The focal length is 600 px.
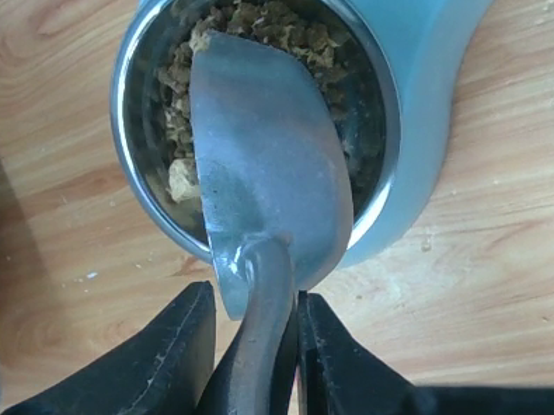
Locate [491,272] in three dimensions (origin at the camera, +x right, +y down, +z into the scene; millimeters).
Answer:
(102, 31, 283)

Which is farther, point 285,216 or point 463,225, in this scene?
point 463,225

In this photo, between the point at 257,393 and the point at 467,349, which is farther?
the point at 467,349

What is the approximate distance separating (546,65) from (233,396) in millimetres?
209

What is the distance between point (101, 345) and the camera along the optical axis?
0.396 metres

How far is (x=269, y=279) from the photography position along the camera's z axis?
0.138 meters

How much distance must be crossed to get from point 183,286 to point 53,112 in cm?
12.8

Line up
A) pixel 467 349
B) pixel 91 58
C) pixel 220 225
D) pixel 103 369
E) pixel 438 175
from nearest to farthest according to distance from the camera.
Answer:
pixel 103 369, pixel 220 225, pixel 438 175, pixel 467 349, pixel 91 58

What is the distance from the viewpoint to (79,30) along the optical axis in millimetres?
334

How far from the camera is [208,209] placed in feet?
0.504

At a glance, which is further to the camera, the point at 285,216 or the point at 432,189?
the point at 432,189

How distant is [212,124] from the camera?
0.516ft

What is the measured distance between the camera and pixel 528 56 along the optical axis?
253mm

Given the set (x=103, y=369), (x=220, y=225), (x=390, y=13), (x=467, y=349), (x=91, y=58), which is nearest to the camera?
(x=103, y=369)

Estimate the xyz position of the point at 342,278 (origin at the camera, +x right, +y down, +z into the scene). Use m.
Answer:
(0.034, 0.037, 0.314)

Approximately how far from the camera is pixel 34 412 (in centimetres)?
7.3

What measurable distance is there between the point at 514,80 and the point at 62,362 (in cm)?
33.8

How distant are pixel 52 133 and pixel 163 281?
11.1cm

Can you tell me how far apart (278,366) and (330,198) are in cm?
5.8

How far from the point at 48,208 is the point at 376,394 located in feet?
1.114

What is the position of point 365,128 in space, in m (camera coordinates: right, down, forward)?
(0.035, -0.031, 0.238)

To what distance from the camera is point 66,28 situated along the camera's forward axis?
0.338 metres

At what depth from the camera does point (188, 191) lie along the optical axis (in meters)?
0.287
